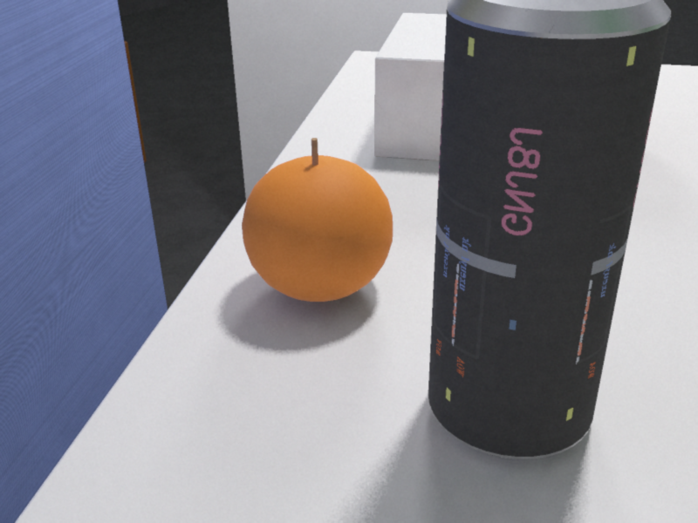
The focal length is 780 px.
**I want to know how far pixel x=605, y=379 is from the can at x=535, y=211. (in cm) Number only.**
10.5

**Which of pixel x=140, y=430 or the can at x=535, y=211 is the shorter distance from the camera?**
can at x=535, y=211

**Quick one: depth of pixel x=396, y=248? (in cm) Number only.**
35.0

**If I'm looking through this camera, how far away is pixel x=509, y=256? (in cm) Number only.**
20.0

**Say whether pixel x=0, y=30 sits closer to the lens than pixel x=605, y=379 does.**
Nope.

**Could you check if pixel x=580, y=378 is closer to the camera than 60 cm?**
Yep.

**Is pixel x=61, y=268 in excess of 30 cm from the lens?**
Yep.

